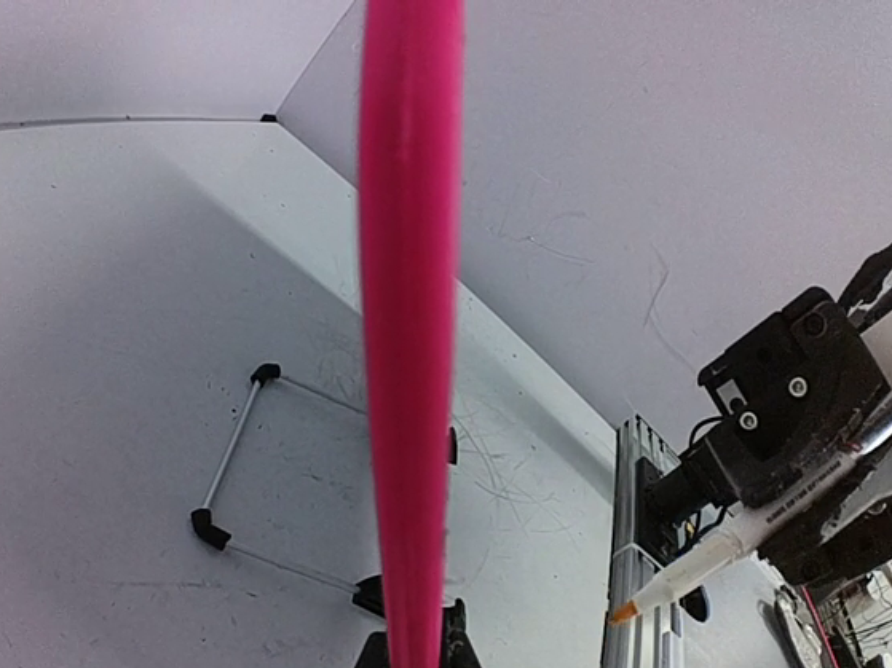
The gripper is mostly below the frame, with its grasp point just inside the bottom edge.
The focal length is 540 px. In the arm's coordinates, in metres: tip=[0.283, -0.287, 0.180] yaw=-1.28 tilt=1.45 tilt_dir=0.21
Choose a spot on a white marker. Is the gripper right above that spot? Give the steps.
White marker: pixel (742, 534)
Where the gripper would land: below the picture
Offset right in the picture ≈ 0.057 m
Offset up in the picture ≈ 0.019 m
Picture right, in the arm's axes = (cos(yaw), sin(yaw)) = (cos(-1.28), sin(-1.28)) = (0.287, -0.958)
Picture up, in the arm's axes = (-sin(yaw), cos(yaw)) = (0.958, 0.287)
Move = offset right · picture right + offset up · picture up = 0.057 · (0.287, -0.958) + 0.019 · (0.958, 0.287) = (0.035, -0.049) m
Target = tip + move = (0.283, -0.287) + (0.035, -0.049) = (0.318, -0.336) m
Length of the move = √(0.035² + (-0.049)²) = 0.060 m
Lined up (within 0.02 m)? 0.060 ≥ 0.02, so no
